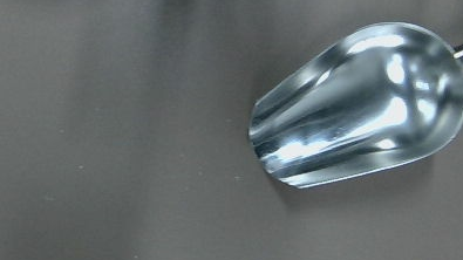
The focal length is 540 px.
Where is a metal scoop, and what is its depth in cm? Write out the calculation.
Location: (380, 101)
Opposite edges: (373, 25), (409, 162)
Size in pixels = √((409 − 373)² + (162 − 25)²) = 142 px
Actual size ≈ 9.7 cm
Distance = focal length × actual size ÷ size in pixels = 540 × 9.7 ÷ 142 = 36.9 cm
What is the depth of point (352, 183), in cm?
39.5
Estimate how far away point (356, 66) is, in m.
0.375
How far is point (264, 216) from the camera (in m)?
0.390
